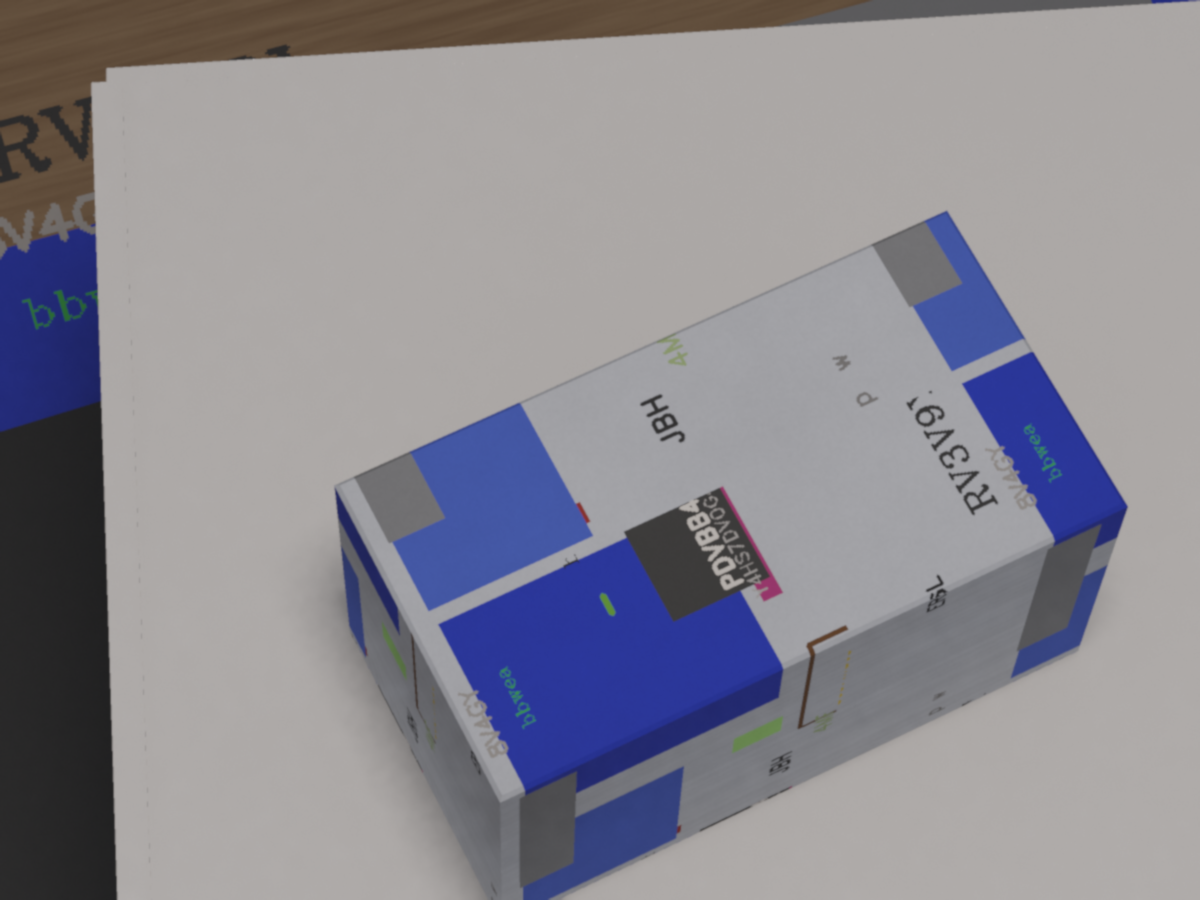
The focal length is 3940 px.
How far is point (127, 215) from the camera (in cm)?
79.5
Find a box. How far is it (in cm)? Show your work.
Pixel: (725, 562)
Opposite edges: (394, 717), (1061, 398)
Size in pixels = sqrt((1061 - 394)^2 + (717 - 398)^2) = 739 px
Physical size: about 13.9 cm
Depth = focal length * physical size / size in pixels = 3940 * 13.9 / 739 = 74.1 cm
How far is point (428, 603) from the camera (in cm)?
68.4
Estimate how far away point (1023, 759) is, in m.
0.749
